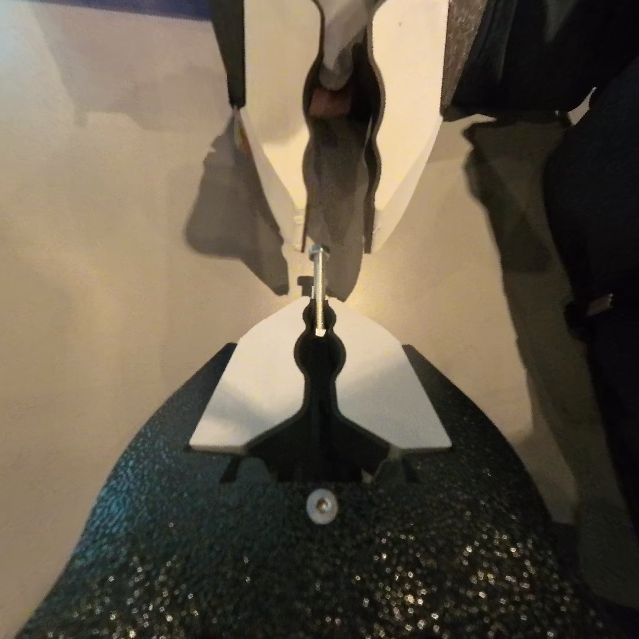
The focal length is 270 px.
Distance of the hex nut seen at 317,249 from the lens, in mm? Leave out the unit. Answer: 130
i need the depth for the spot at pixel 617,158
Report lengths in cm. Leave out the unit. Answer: 14.0
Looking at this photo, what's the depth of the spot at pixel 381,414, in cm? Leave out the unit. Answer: 7.1
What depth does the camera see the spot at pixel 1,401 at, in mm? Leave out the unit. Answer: 114
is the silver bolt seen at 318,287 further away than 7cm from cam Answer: Yep
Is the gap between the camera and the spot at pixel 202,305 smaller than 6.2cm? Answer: Nope
